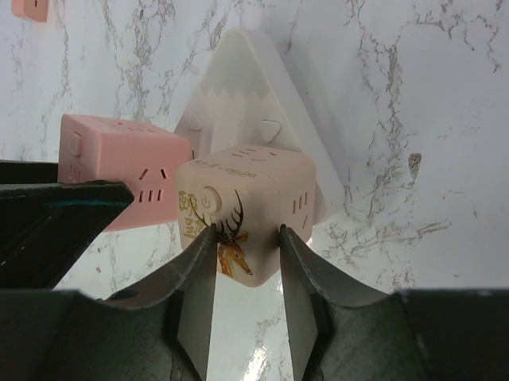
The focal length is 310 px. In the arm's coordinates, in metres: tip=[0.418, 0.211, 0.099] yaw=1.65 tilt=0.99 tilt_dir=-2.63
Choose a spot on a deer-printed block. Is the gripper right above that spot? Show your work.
Deer-printed block: pixel (248, 190)
Spot straight below the gripper: (249, 234)
Offset right in the picture ≈ 0.009 m
Offset up in the picture ≈ 0.021 m
Picture right, in the arm's axes = (cos(yaw), sin(yaw)) = (cos(1.65), sin(1.65)) = (-0.079, 0.997)
Picture up, in the arm's axes = (-sin(yaw), cos(yaw)) = (-0.997, -0.079)
Move = offset right * picture right + offset up * picture up = 0.009 * (-0.079, 0.997) + 0.021 * (-0.997, -0.079) = (-0.022, 0.007) m
Goal = tip + move = (0.418, 0.211) + (-0.022, 0.007) = (0.396, 0.218) m
Distance to move = sqrt((-0.022)^2 + 0.007^2) = 0.023 m
Lined up (within 0.02 m)? 0.023 >= 0.02, so no
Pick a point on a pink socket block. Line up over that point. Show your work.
Pink socket block: pixel (138, 154)
Spot straight below the gripper: (249, 234)
Offset right in the picture ≈ -0.068 m
Offset up in the picture ≈ 0.043 m
Picture right, in the arm's axes = (cos(yaw), sin(yaw)) = (cos(1.65), sin(1.65)) = (-0.079, 0.997)
Picture up, in the arm's axes = (-sin(yaw), cos(yaw)) = (-0.997, -0.079)
Move = offset right * picture right + offset up * picture up = -0.068 * (-0.079, 0.997) + 0.043 * (-0.997, -0.079) = (-0.037, -0.071) m
Goal = tip + move = (0.418, 0.211) + (-0.037, -0.071) = (0.381, 0.140) m
Distance to move = sqrt((-0.037)^2 + (-0.071)^2) = 0.080 m
Lined up before moving (within 0.02 m)? 0.080 >= 0.02, so no
